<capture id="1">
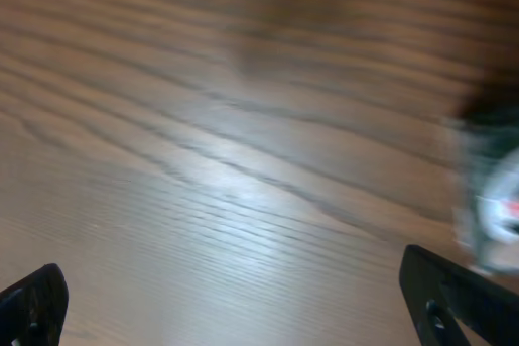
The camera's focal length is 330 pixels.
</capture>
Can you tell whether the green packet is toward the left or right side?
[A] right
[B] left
A
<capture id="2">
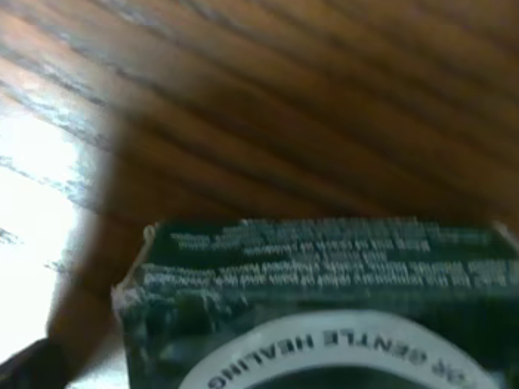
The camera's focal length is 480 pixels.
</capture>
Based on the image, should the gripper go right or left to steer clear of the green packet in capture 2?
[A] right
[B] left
B
